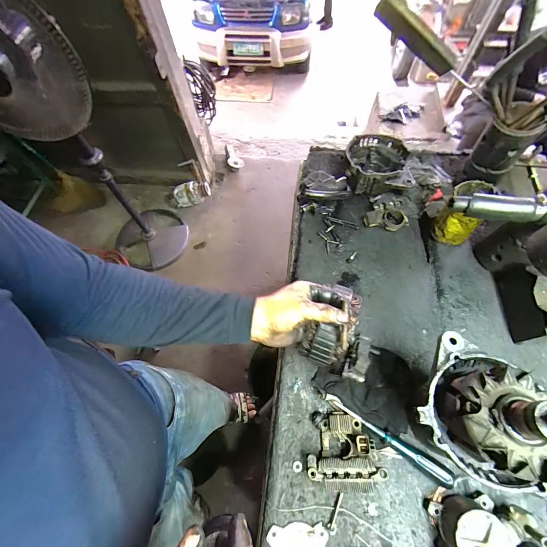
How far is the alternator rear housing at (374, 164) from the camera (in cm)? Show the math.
Edges: (344, 155), (409, 155)
Physical size ≈ 15.2 cm
Apparent size = 409 − 344 = 65 px
Focal length ≈ 270 px
Depth = focal length × physical size / apparent size = 270 × 15.2 / 65 = 63.1 cm
